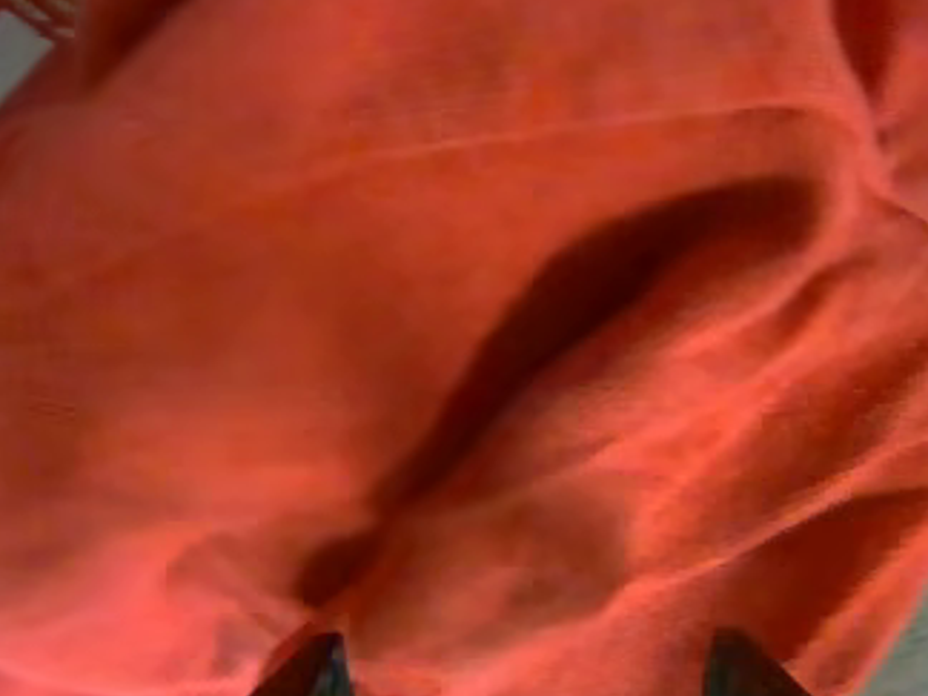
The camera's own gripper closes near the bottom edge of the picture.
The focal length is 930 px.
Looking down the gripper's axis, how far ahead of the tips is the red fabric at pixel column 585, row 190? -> About 47 millimetres along the axis.
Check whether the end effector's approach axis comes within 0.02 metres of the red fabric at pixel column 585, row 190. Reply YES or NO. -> NO
